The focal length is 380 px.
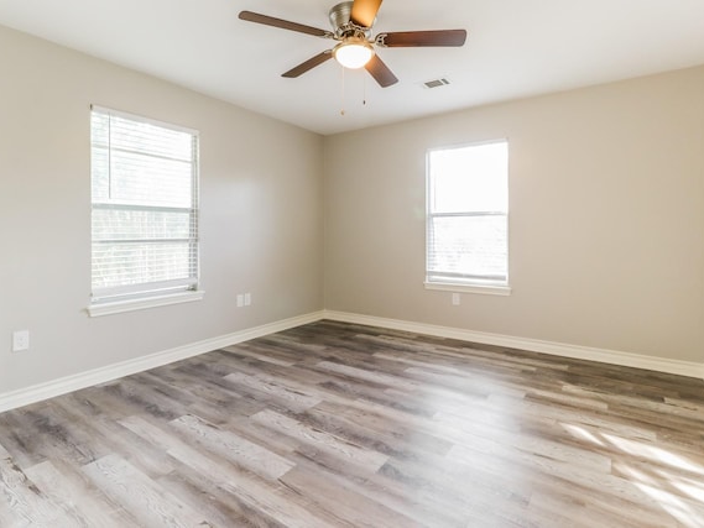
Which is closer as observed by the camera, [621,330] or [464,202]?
[621,330]

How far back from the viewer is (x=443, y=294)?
4433mm

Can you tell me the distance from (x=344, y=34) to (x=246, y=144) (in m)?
2.32

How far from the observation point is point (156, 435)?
228 centimetres

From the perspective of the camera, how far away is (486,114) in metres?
4.02

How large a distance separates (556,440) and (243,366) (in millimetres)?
2533

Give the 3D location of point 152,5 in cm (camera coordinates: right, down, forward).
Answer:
(-123, -160, 240)

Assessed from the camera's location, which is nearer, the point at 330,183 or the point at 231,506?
the point at 231,506

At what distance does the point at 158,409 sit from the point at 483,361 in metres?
2.69

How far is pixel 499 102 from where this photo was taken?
12.8 feet

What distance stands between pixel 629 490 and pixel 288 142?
14.9ft

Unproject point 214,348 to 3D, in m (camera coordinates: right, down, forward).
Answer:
(-1.43, 0.88, 4.02)

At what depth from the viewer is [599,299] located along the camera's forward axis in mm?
3502

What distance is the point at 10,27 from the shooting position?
8.72 feet

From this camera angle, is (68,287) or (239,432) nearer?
(239,432)

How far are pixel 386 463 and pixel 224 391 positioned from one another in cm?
149

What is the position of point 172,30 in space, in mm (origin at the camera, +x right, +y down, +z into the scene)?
(-1232, -1611, 2668)

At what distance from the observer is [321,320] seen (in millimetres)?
5309

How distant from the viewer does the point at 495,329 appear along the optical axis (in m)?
4.09

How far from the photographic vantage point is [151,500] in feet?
5.66

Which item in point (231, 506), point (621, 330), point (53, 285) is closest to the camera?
point (231, 506)

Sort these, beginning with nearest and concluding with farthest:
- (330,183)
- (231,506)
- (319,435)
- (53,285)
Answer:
(231,506), (319,435), (53,285), (330,183)

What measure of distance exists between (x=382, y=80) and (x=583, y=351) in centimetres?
306
